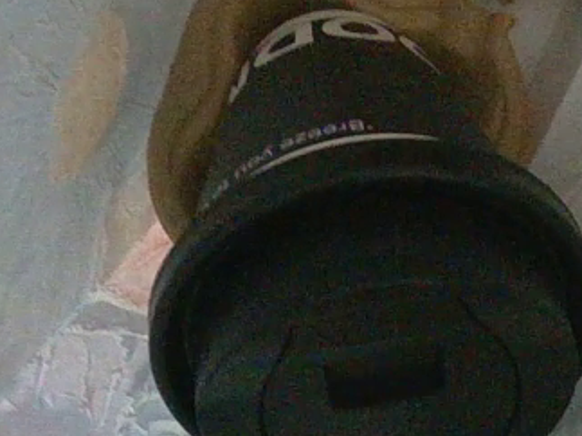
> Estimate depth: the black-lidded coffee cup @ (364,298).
Approximately 10.0 cm
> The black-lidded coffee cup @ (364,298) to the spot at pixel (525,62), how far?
Approximately 14.3 cm
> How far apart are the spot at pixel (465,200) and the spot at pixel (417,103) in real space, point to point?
Approximately 2.9 cm
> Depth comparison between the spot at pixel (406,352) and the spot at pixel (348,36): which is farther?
The spot at pixel (348,36)
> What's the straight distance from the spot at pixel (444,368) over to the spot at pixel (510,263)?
Approximately 2.0 cm
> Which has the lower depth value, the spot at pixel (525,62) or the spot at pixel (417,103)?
The spot at pixel (417,103)
